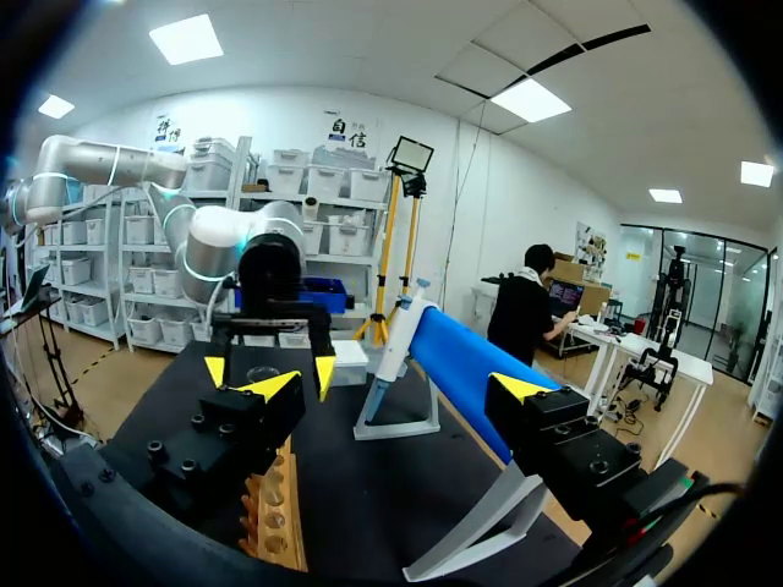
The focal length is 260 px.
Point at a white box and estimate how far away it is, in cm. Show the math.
Position in the image: (368, 184)
Edge pixels: (351, 183), (387, 186)
Apparent span = √((387 − 351)² + (186 − 183)²) = 36 px
Actual span ≈ 26.2 cm
Distance from the camera = focal length × actual span ÷ apparent span = 260 × 26.2 ÷ 36 = 189.2 cm
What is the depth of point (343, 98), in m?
2.033
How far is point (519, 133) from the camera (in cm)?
245.3
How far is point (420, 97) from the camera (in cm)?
209.4
